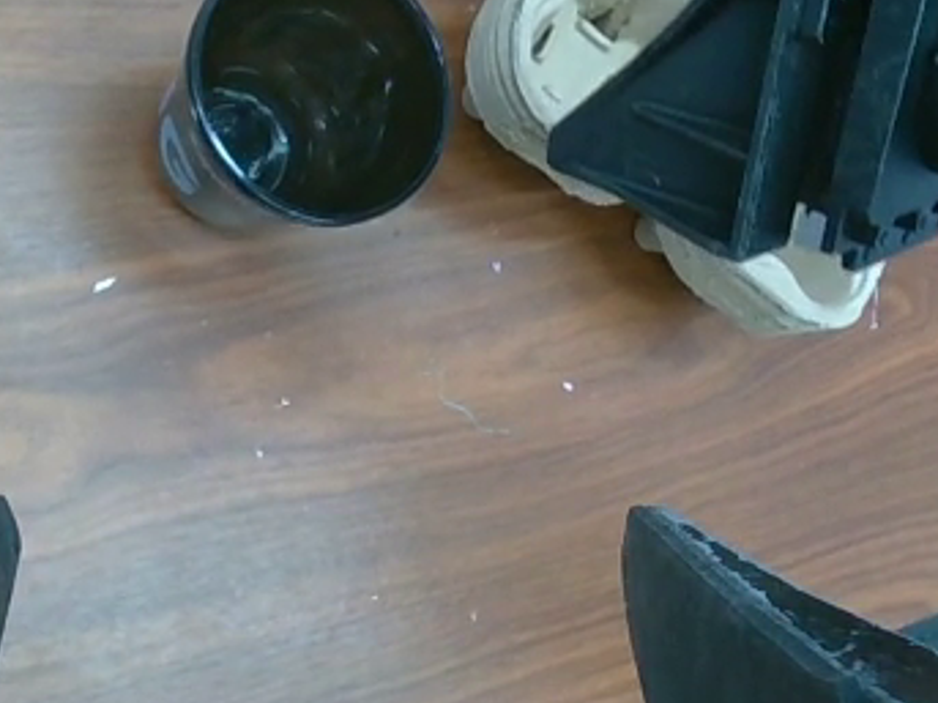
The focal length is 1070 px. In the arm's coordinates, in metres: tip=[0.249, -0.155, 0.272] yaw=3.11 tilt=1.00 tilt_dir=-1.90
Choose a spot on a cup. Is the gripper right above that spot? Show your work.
Cup: at (310, 94)
Where the gripper would land: (30, 473)
Offset right in the picture ~ 0.091 m
Offset up in the picture ~ 0.143 m
Picture right, in the arm's axes = (cos(yaw), sin(yaw)) = (cos(3.11), sin(3.11)) = (-1.000, 0.032)
Picture up, in the arm's axes = (-sin(yaw), cos(yaw)) = (-0.032, -1.000)
Move = offset right * picture right + offset up * picture up = 0.091 * (-1.000, 0.032) + 0.143 * (-0.032, -1.000) = (-0.096, -0.140) m
Target = tip + move = (0.249, -0.155) + (-0.096, -0.140) = (0.153, -0.295) m
Length of the move = sqrt((-0.096)**2 + (-0.140)**2) = 0.170 m
Lined up (within 0.02 m)? 0.170 >= 0.02, so no
